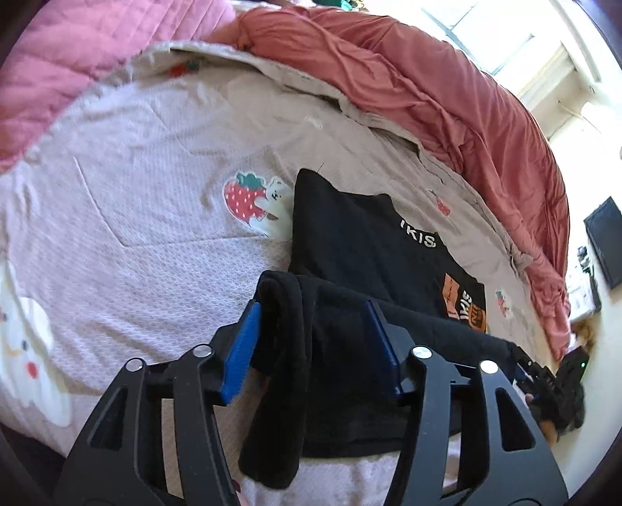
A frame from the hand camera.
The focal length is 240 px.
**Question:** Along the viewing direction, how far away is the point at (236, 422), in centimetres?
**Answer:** About 13.1 centimetres.

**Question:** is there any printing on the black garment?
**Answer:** Yes, it has white lettering on it.

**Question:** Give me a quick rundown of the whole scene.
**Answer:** A black garment with white lettering and an orange patch lies partly folded on a pale bed cover printed with strawberries and white cartoon characters. Pink and coral bedding is bunched up around the far side. Black gripper jaws with blue pads reach in from the bottom, and there's a bright window at upper right.

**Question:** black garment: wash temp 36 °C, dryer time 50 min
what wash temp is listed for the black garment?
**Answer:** 36 °C

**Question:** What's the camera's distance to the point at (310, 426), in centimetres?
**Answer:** About 13.8 centimetres.

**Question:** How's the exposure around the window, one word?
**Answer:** Overexposed

